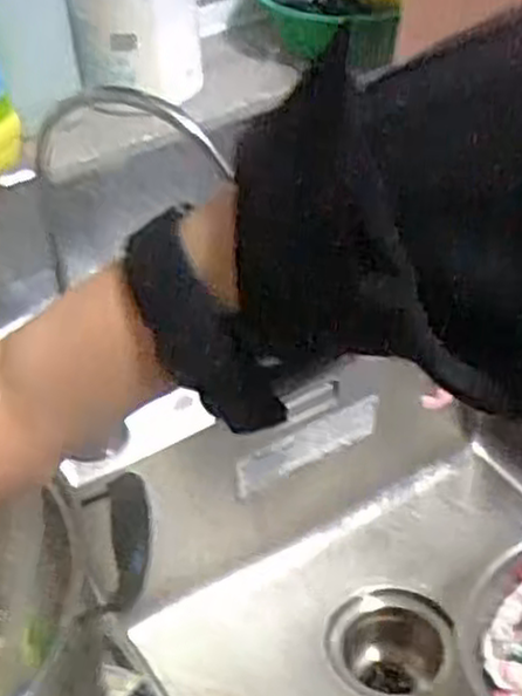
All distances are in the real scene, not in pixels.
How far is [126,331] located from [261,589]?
53.0 cm

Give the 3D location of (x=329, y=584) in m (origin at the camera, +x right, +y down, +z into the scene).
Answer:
(0.064, 0.221, 0.789)

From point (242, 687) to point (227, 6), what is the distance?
560 mm

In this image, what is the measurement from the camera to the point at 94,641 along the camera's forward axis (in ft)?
1.398

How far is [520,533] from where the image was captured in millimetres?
804

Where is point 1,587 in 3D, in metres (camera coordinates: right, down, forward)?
(-0.123, 0.114, 0.398)

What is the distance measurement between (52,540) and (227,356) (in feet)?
0.679

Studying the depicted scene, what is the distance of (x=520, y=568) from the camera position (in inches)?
29.24

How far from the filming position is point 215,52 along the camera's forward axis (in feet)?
2.429

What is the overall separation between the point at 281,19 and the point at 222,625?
493 millimetres

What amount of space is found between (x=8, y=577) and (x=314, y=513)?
432 mm

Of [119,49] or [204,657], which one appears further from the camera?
[204,657]

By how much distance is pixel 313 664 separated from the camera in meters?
0.720

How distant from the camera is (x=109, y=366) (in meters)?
0.301

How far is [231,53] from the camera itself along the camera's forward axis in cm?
74.1

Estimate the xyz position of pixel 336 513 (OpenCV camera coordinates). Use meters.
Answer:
(0.071, 0.157, 0.806)

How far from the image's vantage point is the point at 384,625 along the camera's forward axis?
0.783 meters

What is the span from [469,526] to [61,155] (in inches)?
19.32

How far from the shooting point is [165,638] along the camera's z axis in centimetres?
71.5
